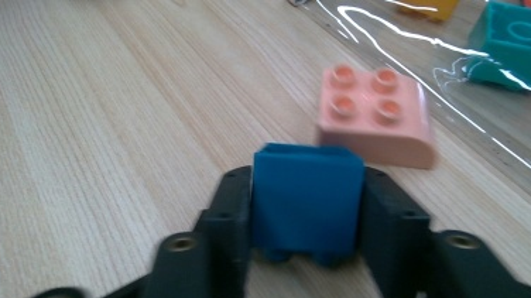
1. What's the distance from my viewpoint to the blue toy brick at (307, 202) (millimetres)? A rough figure will do.
about 82 mm
2. What's the distance from my viewpoint to the teal brick at (521, 41) (millimetres)? A rough figure will do.
about 128 mm
3. What's the distance from my viewpoint to the pink four-stud brick at (374, 119) (millimetres)? A rough figure will do.
about 108 mm
4. Set the gripper width for the pink four-stud brick at (374, 119): how wide is it (millimetres)? A rough figure will do.
about 39 mm
